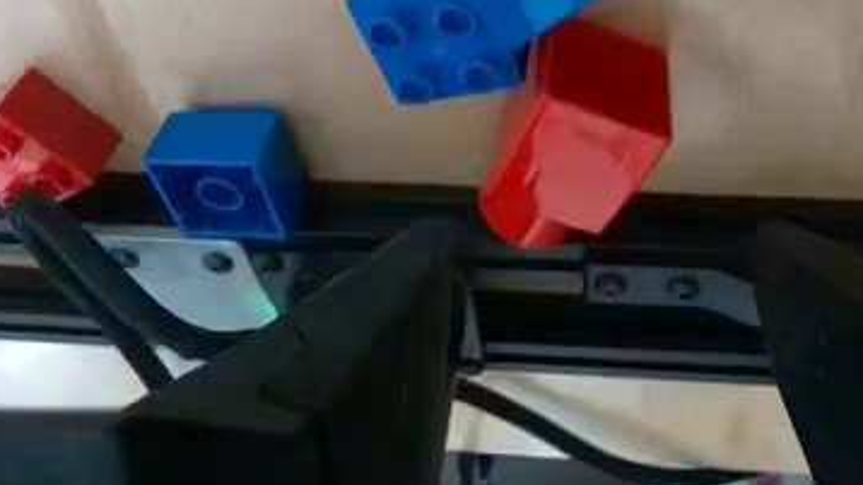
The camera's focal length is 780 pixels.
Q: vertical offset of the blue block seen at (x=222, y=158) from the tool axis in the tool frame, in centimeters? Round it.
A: You'd move 2 cm down.
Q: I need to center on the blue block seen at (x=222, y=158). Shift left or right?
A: Pretty sure it's left.
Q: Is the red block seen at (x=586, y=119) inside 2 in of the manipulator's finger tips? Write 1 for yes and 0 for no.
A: 0
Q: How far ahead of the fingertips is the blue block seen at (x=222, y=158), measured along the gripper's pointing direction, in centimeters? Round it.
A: Looks like 9 cm.
